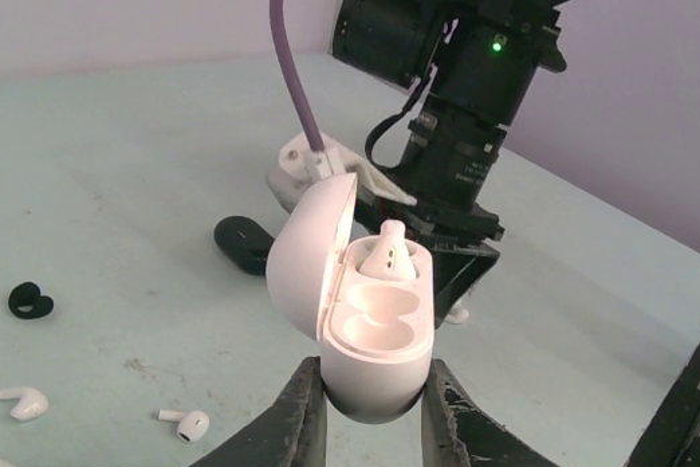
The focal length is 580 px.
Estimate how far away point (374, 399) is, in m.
0.120
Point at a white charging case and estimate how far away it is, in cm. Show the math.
Location: (364, 314)
Edge pixels: (303, 195), (419, 393)
Apparent span = sqrt((419 - 303)**2 + (393 - 195)**2) = 229 px
Real span ~ 5.1 cm
Depth = focal length * real span / apparent span = 580 * 5.1 / 229 = 12.9 cm
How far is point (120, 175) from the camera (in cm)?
52.4
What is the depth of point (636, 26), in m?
0.692
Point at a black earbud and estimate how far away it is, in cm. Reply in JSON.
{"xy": [28, 303], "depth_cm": 37.4}
